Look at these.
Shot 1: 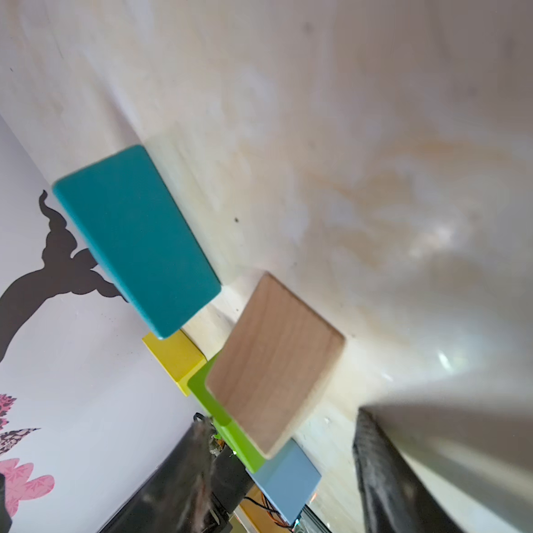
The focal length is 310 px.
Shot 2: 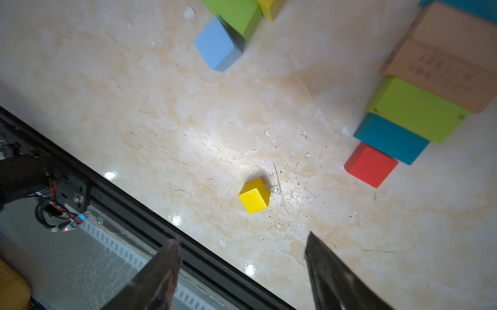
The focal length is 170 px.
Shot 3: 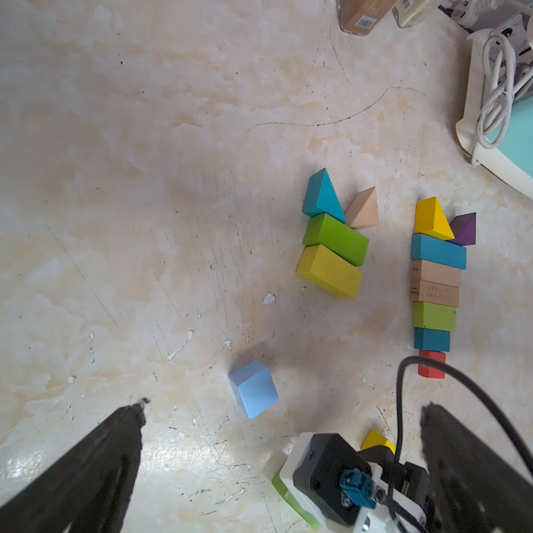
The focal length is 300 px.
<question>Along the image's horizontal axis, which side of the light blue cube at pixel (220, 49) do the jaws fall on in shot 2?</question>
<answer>Right.</answer>
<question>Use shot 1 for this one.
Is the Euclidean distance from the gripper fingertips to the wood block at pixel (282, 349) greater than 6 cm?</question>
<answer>No.</answer>
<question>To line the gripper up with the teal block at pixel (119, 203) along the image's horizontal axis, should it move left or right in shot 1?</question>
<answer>Left.</answer>
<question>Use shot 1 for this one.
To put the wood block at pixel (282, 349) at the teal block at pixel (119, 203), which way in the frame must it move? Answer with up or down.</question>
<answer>Up.</answer>
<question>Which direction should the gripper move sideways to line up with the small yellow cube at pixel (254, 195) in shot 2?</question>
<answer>Right.</answer>
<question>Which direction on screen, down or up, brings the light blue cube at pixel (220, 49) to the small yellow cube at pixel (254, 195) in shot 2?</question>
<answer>Down.</answer>
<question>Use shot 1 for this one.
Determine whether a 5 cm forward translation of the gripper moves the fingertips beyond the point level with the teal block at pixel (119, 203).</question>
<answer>Yes.</answer>
